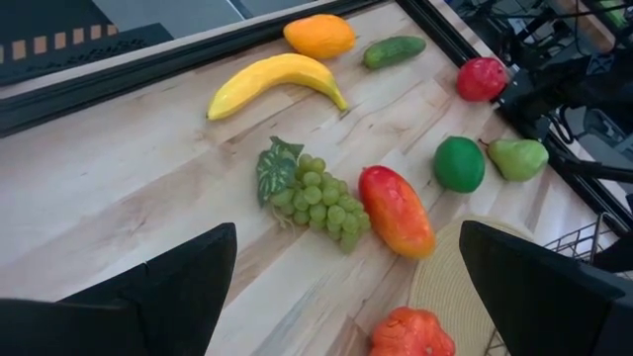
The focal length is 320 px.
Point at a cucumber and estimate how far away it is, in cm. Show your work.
Location: (397, 48)
Opposite edges: (388, 38), (398, 61)
Span in the image = sqrt((398 - 388)**2 + (61 - 38)**2) = 25 px
Actual span ~ 4.2 cm
Distance from the camera = focal length * actual span / span in the image = 320 * 4.2 / 25 = 53.8 cm
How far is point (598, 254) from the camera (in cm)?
36.8
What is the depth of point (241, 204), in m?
0.328
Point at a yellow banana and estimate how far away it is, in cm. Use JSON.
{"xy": [284, 68], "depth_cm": 39.6}
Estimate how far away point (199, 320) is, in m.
0.081
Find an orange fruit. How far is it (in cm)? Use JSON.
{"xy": [319, 35], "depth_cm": 44.1}
